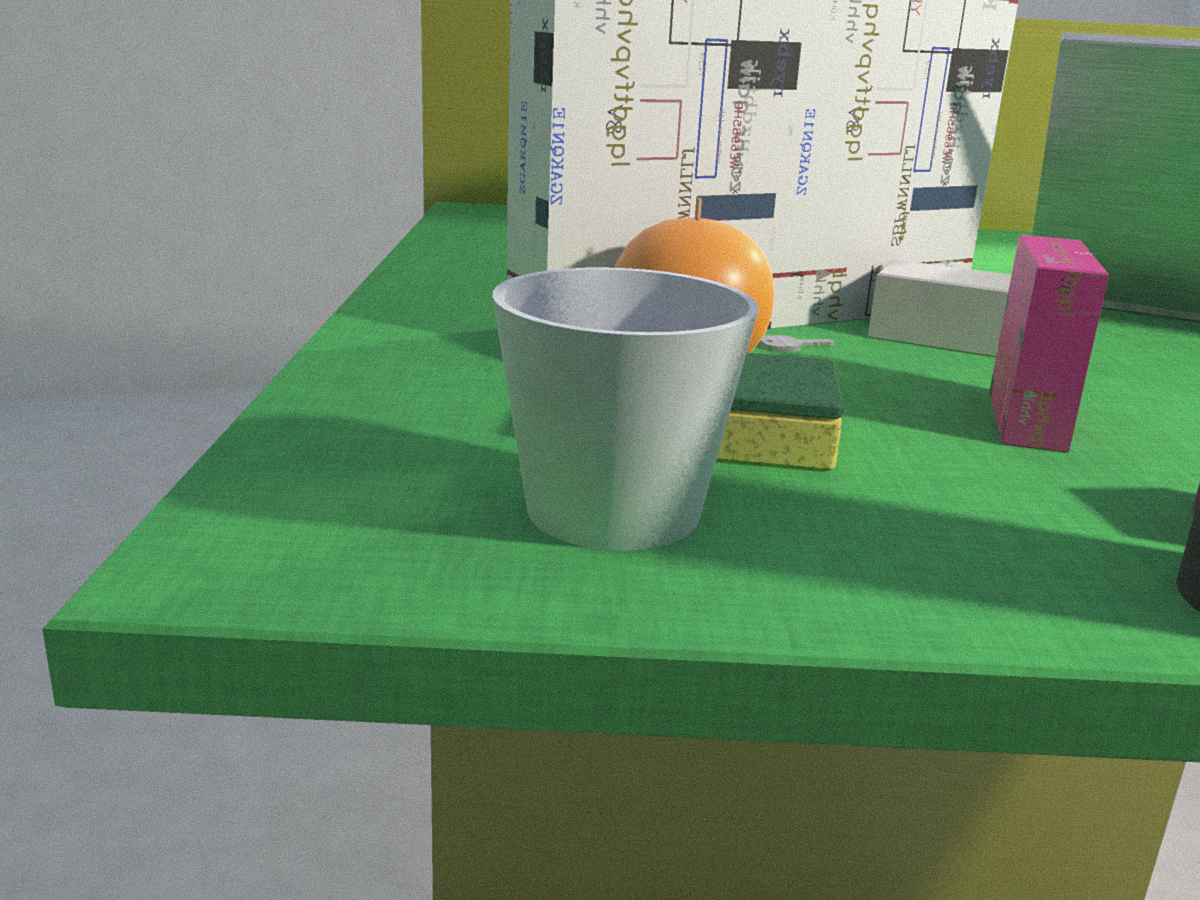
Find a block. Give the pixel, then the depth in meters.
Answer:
(939, 307), 0.606 meters

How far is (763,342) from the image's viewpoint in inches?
23.56

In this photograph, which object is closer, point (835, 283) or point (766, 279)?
point (766, 279)

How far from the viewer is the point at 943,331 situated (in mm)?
609

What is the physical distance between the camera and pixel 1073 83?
23.82 inches

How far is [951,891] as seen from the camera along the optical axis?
1265mm

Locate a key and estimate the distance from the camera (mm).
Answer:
[790,343], 598 mm

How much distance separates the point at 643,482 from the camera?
1.165ft

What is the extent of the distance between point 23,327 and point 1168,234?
273.7cm

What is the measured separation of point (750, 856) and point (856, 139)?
0.900 metres

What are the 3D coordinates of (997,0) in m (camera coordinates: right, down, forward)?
(0.227, -0.256, 0.626)

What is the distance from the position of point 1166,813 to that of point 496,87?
1050 mm

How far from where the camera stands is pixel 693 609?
334 millimetres

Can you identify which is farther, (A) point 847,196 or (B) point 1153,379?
(A) point 847,196

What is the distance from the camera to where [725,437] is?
0.439 meters

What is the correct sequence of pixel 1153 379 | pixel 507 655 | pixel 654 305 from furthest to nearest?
pixel 1153 379 → pixel 654 305 → pixel 507 655

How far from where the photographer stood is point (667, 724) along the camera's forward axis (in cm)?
32.0

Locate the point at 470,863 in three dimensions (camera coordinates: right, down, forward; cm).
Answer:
(-14.9, 47.5, 126.0)

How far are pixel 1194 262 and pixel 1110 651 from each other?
437 mm
